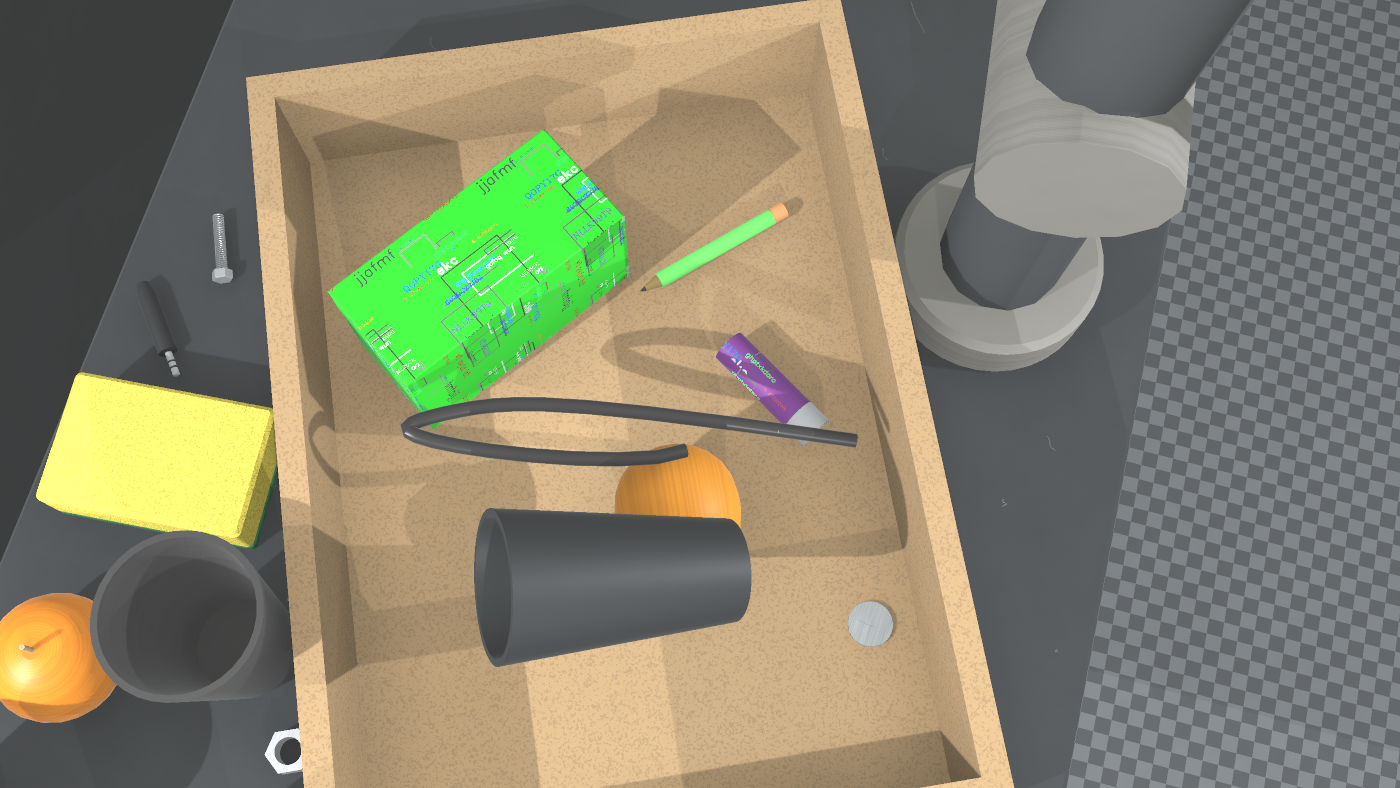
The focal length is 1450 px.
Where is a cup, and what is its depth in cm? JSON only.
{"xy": [190, 622], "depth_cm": 69.3}
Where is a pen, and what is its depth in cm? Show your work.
Location: (717, 247)
Opposite edges: (641, 290), (786, 208)
Apparent size = √((786 − 641)² + (290 − 208)²) = 167 px
True size ≈ 8.9 cm
Distance from the camera = focal length × true size ÷ apparent size = 1450 × 8.9 ÷ 167 = 77.3 cm
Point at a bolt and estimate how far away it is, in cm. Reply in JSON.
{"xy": [220, 252], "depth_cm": 76.2}
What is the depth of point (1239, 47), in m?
1.548
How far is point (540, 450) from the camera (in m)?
0.660
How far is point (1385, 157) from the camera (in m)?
1.512
